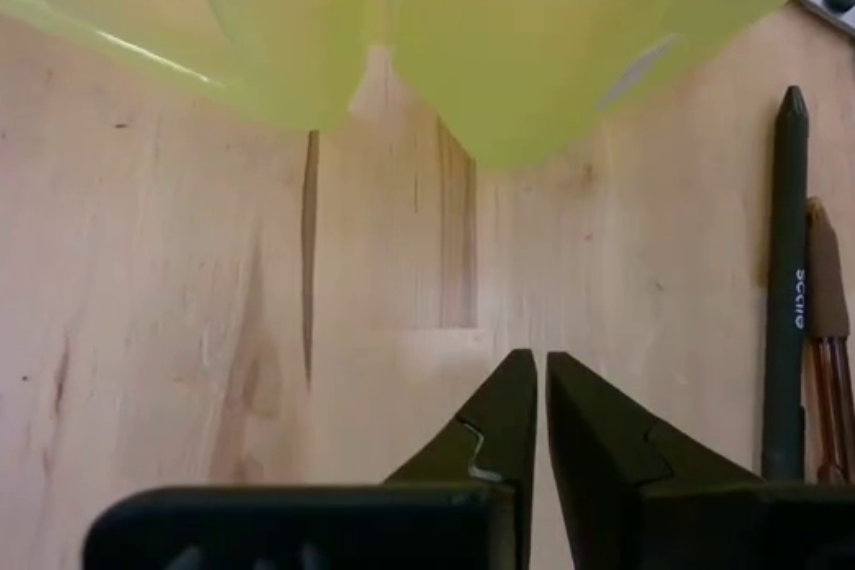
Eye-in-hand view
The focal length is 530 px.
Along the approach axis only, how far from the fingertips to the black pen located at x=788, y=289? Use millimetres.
~54 mm.
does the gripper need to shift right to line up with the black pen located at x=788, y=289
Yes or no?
Yes.
